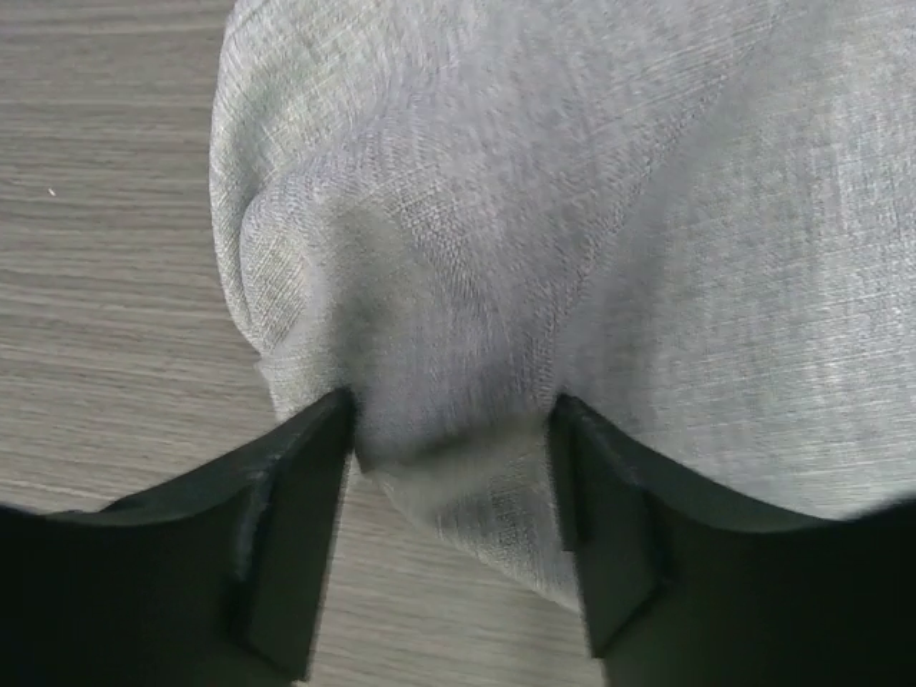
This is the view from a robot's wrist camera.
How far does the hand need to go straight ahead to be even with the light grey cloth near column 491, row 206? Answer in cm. 3.3 cm
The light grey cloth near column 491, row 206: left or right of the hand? right
